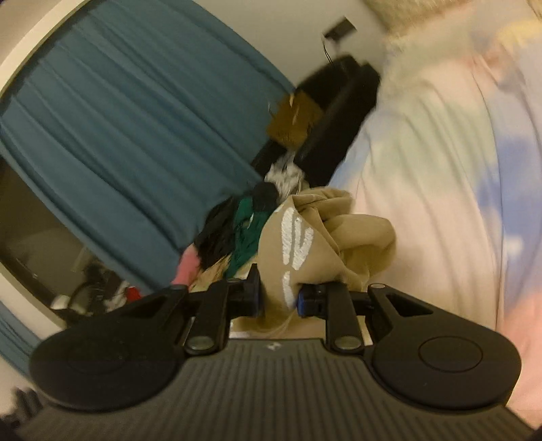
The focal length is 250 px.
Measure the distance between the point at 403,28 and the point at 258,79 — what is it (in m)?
1.096

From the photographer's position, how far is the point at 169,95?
1295 millimetres

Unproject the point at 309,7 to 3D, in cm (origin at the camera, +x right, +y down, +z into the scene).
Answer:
(17.1, -105.1, 95.7)

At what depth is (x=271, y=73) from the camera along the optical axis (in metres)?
1.556

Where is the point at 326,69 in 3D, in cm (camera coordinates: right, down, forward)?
(26.3, -75.7, 115.0)

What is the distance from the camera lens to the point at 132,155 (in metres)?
1.246

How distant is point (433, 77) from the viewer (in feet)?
1.274

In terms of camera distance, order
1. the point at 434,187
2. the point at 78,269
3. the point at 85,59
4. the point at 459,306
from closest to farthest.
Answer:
1. the point at 459,306
2. the point at 434,187
3. the point at 85,59
4. the point at 78,269

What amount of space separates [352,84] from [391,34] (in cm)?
30.1

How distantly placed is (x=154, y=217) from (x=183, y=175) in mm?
295

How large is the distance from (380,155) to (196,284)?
994 millimetres

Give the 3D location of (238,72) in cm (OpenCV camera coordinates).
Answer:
(-24.9, -93.9, 148.1)

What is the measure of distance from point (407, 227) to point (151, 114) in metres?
1.467

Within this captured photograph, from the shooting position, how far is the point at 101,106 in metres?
1.137

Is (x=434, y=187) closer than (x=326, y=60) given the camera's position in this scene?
Yes

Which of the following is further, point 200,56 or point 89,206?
point 200,56

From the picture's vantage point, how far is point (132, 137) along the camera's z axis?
1.241 metres

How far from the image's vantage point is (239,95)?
149.6 cm

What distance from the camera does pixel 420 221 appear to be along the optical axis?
30.5 cm

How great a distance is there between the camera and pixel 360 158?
49.0 cm

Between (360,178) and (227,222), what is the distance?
0.847 m

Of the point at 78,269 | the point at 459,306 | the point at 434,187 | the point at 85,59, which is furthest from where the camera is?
the point at 78,269

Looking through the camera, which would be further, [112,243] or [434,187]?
[112,243]
